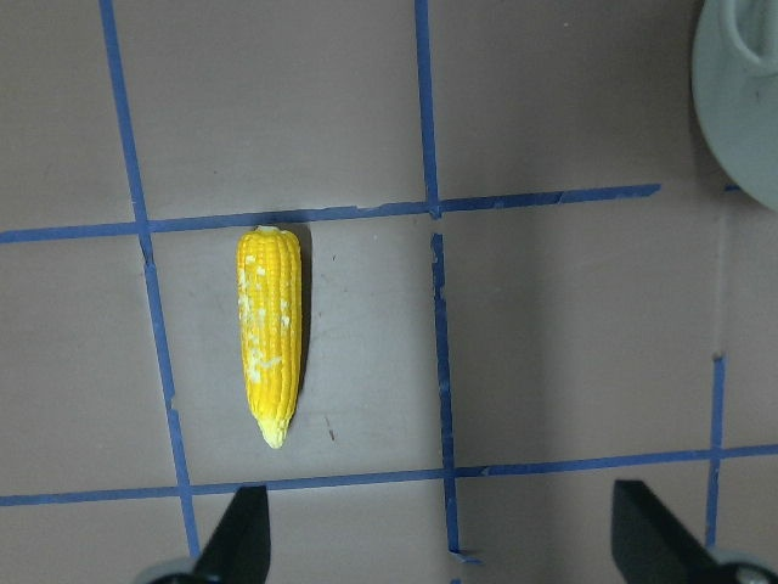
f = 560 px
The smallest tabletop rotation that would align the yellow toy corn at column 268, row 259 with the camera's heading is 1 degree.
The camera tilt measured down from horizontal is 78 degrees.
